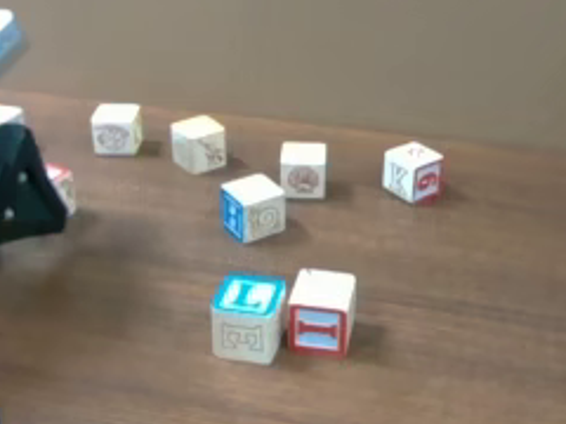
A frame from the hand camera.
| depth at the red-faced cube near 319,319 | 37.8cm |
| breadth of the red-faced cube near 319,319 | 3.1cm |
